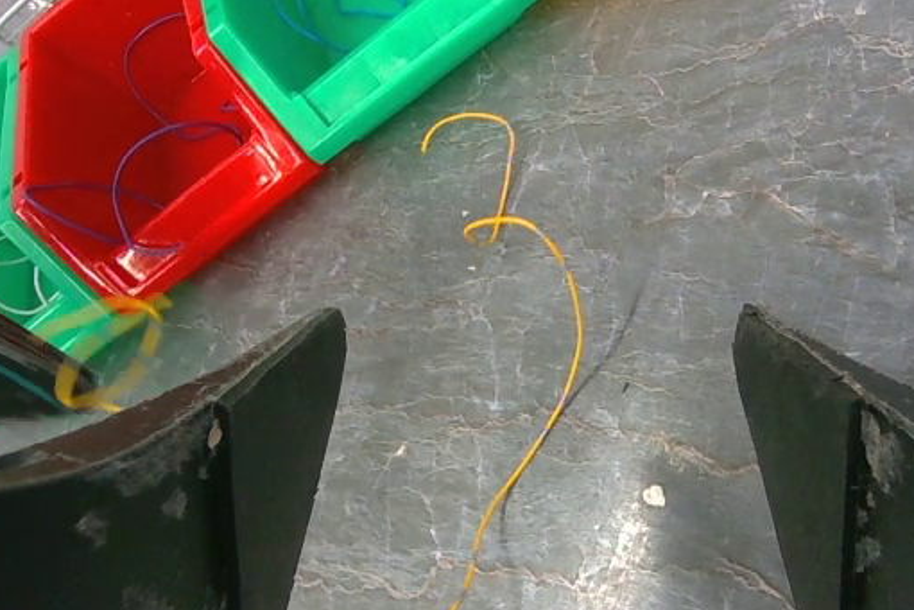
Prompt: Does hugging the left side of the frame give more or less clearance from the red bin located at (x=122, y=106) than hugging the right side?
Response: less

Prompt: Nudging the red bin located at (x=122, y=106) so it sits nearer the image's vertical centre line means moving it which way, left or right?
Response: right

